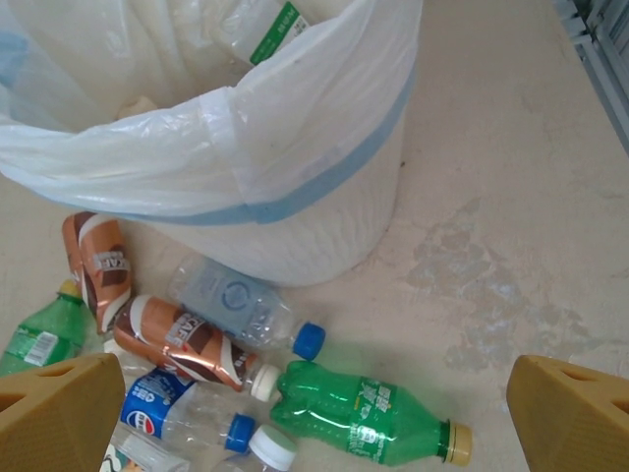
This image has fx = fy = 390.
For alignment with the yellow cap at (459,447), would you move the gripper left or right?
I'm going with right.

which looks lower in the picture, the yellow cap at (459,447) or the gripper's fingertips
In the picture, the yellow cap at (459,447) appears lower than the gripper's fingertips.

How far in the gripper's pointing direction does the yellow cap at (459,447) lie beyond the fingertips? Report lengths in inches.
4.8 in ahead.

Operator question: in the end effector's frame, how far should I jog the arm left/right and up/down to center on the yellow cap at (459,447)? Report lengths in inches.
It's 4.3 in right and 8.1 in down.

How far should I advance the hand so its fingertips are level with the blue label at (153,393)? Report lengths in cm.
16.9 cm from the fingertips.

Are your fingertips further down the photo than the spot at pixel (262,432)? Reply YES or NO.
NO.

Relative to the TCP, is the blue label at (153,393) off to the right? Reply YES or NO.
NO

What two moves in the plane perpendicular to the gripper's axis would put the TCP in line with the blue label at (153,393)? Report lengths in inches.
Move 5.6 in left and 8.1 in down.

